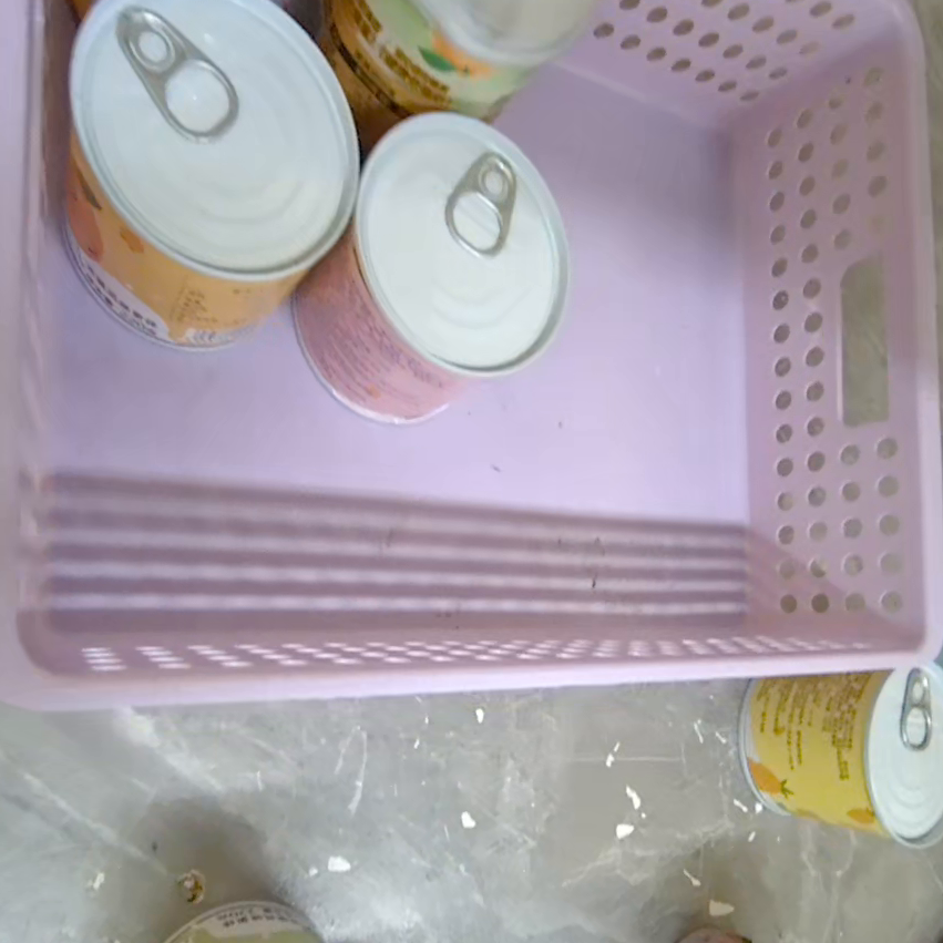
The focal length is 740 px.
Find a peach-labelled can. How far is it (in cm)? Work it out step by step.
Position in the image: (430, 308)
Edge pixels: (349, 230), (552, 338)
Apparent size = sqrt((552 - 349)**2 + (338 - 230)**2) = 230 px
Actual size ~ 7.2 cm
Depth = focal length * actual size / apparent size = 740 * 7.2 / 230 = 23.2 cm
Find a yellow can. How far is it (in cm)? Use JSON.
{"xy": [851, 747], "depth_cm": 31.2}
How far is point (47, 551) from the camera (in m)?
0.227
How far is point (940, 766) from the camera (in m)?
0.330
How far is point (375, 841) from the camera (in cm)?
27.3
